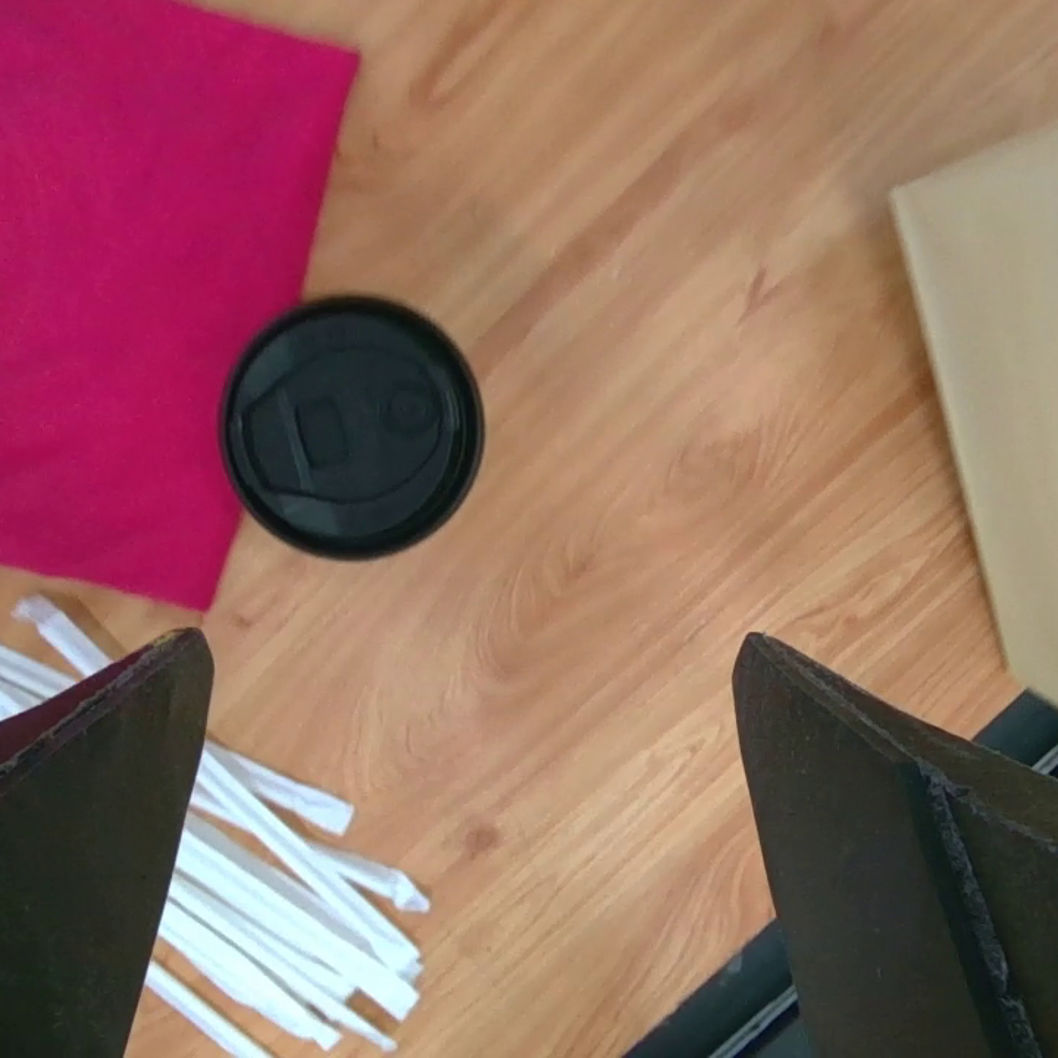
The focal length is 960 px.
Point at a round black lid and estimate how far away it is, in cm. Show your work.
Location: (353, 426)
Opposite edges: (353, 296), (353, 560)
Size in pixels = 560 - 296 = 264 px
Real size: about 8.6 cm
Distance = focal length * real size / size in pixels = 960 * 8.6 / 264 = 31.3 cm
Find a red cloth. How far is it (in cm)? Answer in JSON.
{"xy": [19, 287], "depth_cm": 39.1}
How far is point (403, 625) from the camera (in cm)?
41.6
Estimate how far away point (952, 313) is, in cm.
35.3
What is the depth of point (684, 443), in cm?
40.7
